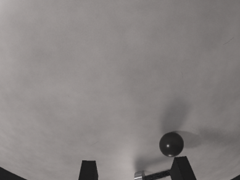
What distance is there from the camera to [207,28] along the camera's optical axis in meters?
0.14

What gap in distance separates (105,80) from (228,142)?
287 mm

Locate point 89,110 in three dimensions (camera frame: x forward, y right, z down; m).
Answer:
(0.194, -0.038, 0.025)

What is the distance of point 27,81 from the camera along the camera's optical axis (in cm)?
16.5

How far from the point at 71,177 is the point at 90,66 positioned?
29.1 cm

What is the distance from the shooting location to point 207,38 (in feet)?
0.47

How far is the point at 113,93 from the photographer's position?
0.592 feet

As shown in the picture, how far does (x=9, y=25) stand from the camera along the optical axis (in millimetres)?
125

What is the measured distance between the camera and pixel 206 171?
0.33 metres

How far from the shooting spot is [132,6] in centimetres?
12.6

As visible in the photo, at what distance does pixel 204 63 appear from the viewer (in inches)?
6.28

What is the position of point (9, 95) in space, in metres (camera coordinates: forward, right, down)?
(0.174, -0.149, 0.003)
